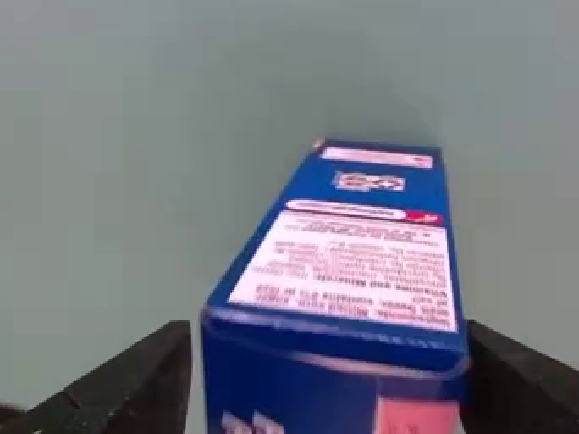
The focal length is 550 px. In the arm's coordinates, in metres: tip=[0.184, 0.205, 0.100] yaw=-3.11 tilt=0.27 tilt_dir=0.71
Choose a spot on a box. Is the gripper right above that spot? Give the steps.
Box: at (336, 353)
Where the gripper would land: (337, 354)
Offset right in the image ≈ 0.002 m
Offset up in the image ≈ 0.016 m
Image right, in the arm's axes = (cos(yaw), sin(yaw)) = (cos(-3.11), sin(-3.11)) = (-1.000, -0.032)
Image up, in the arm's axes = (-sin(yaw), cos(yaw)) = (0.032, -1.000)
Move = offset right × image right + offset up × image up = 0.002 × (-1.000, -0.032) + 0.016 × (0.032, -1.000) = (-0.001, -0.016) m
Goal = tip + move = (0.184, 0.205) + (-0.001, -0.016) = (0.183, 0.189) m
Distance to move = √((-0.001)² + (-0.016)²) = 0.016 m
Lined up (within 0.02 m)? 0.016 < 0.02, so yes
